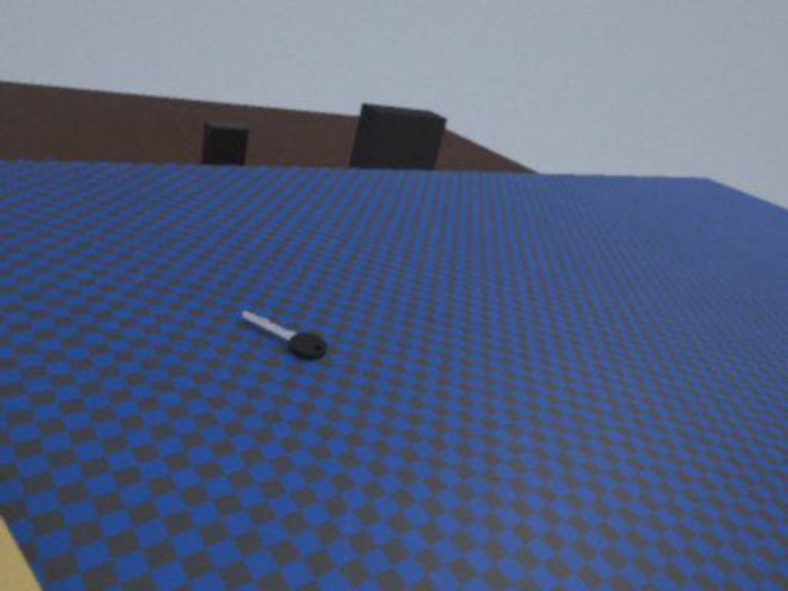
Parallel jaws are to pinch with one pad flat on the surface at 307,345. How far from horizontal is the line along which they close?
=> 89°.
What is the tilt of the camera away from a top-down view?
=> 63°.
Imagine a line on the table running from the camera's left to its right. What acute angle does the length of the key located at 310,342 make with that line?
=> 17°.
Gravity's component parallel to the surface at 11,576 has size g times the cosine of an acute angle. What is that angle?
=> 90°.
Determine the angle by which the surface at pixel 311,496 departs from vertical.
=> 90°.
